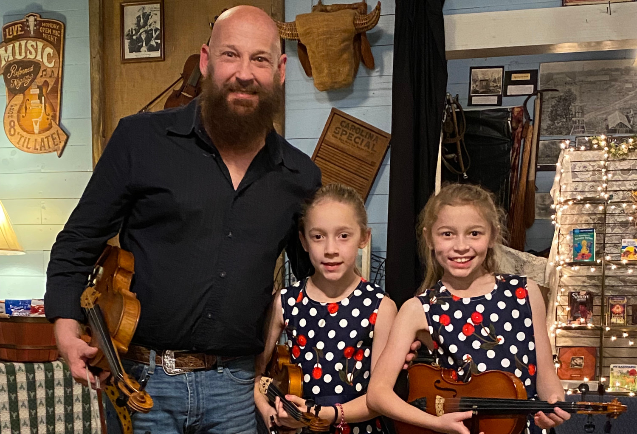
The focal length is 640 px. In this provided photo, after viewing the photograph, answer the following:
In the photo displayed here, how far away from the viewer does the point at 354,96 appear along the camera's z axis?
3.76m

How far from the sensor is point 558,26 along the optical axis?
3590mm

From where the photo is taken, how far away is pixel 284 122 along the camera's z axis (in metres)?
3.87

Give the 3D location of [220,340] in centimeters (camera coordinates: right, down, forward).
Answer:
(-25, 32, 162)

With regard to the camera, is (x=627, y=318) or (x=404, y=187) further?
(x=627, y=318)

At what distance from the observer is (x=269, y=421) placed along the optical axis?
173 cm

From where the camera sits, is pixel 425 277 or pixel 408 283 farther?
pixel 408 283

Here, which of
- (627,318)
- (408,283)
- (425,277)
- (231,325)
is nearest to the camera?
(231,325)

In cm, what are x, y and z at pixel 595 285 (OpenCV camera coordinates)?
(218, 54, 501)

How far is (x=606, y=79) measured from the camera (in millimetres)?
5699

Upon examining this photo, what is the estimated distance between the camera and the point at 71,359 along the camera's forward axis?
5.09 ft

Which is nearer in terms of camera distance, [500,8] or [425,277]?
[425,277]

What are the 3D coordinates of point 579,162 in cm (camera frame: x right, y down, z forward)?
(205, -43, 502)

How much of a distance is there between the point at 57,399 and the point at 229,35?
83.3 inches

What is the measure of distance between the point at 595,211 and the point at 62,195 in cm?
395

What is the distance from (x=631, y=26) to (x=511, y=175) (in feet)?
5.75

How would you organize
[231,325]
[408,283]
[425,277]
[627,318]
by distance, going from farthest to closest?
[627,318]
[408,283]
[425,277]
[231,325]

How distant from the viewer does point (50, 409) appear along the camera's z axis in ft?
9.73

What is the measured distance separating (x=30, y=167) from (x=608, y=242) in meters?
4.32

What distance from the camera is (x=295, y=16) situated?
12.6 feet

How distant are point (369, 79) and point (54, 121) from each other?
211cm

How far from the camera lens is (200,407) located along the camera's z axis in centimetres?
162

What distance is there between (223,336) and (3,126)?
11.2ft
